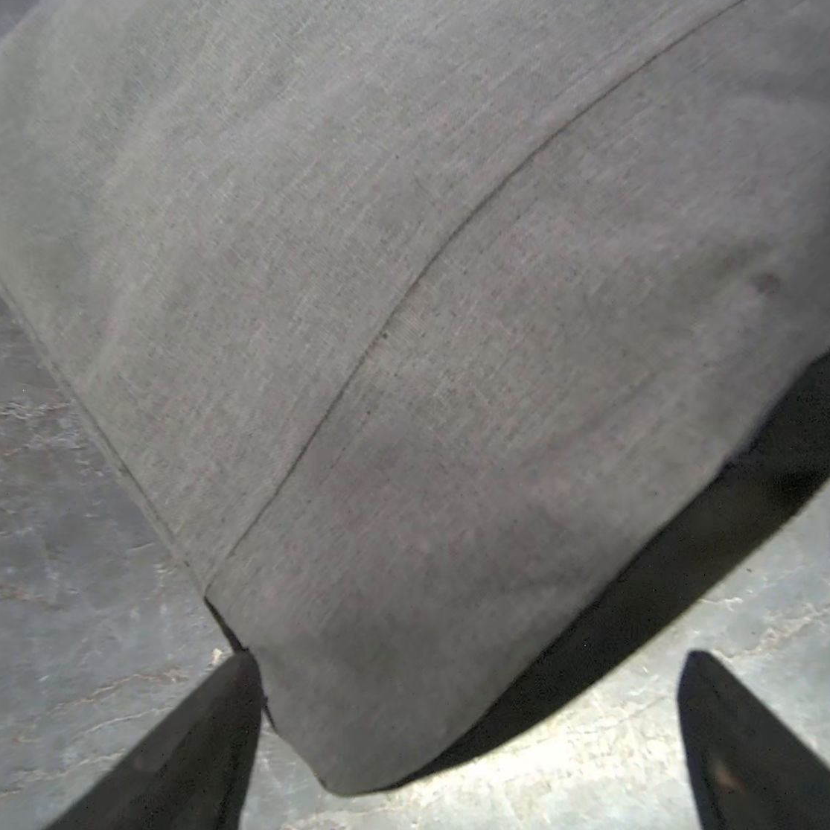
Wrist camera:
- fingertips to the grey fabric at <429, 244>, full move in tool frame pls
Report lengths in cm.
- Left: 0.5 cm / up: 6.7 cm / forward: 5.1 cm
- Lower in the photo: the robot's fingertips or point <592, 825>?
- Point <592, 825>
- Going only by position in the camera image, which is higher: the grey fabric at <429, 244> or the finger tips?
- The grey fabric at <429, 244>
